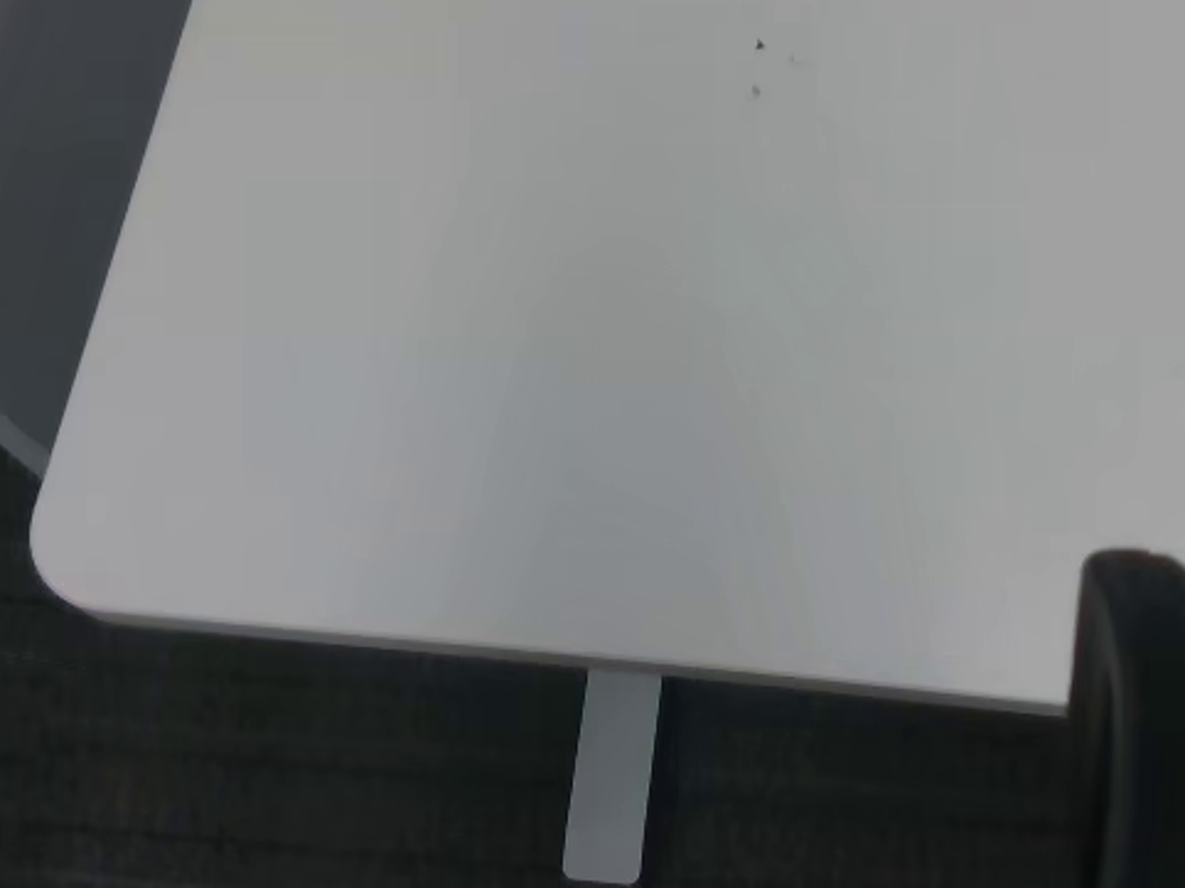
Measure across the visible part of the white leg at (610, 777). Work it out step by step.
Actual span ≈ 6.5 cm
Opposite edges: (575, 773), (651, 782)
Span in pixels = √((651 - 575)² + (782 - 773)²) = 77 px
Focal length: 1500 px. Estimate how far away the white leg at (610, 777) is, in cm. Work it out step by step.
Distance from the camera = focal length × actual span / span in pixels = 1500 × 6.5 / 77 = 126.6 cm
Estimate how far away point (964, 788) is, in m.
1.295
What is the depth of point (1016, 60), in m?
0.562
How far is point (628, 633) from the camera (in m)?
0.473
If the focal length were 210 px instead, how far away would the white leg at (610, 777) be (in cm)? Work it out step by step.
Distance from the camera = focal length × actual span / span in pixels = 210 × 6.5 / 77 = 17.7 cm
